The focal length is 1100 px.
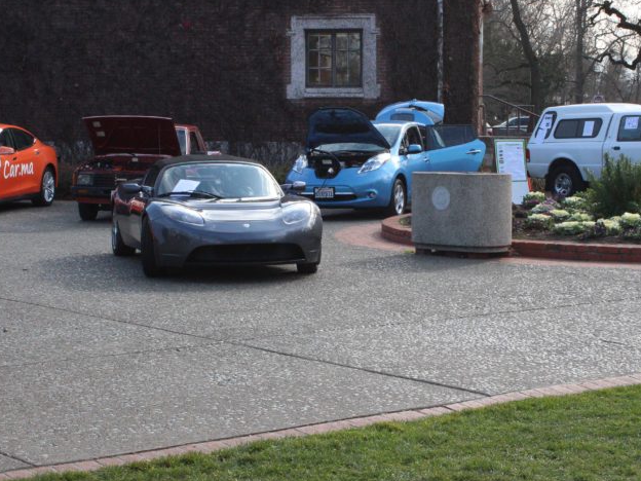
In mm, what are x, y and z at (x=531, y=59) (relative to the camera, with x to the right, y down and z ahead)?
(10226, -8782, 53013)

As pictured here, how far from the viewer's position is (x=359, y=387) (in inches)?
256

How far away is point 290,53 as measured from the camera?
27012 millimetres

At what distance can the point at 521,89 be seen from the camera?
2609 inches

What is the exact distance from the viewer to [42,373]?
697 centimetres

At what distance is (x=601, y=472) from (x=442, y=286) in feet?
19.6

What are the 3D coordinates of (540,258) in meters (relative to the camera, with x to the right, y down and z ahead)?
(2.56, 0.21, 12.77)

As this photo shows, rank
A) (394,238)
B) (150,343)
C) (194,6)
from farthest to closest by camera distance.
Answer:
(194,6) → (394,238) → (150,343)

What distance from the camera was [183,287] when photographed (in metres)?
10.8

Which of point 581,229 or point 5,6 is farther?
point 5,6

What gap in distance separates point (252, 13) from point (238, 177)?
1543cm

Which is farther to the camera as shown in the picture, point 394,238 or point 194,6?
point 194,6

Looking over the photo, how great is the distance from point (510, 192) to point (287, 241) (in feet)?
10.2

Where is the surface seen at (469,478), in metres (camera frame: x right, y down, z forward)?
(0.63, 1.01, 4.68)

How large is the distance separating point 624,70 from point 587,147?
60533 millimetres

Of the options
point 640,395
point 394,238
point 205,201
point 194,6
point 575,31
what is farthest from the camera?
point 575,31

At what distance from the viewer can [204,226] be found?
11018 millimetres

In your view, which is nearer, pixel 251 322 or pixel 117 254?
pixel 251 322

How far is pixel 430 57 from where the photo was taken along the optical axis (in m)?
26.4

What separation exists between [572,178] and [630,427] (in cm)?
1643

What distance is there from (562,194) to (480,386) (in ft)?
50.3

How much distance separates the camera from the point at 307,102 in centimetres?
2717

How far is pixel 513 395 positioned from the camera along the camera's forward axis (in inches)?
246
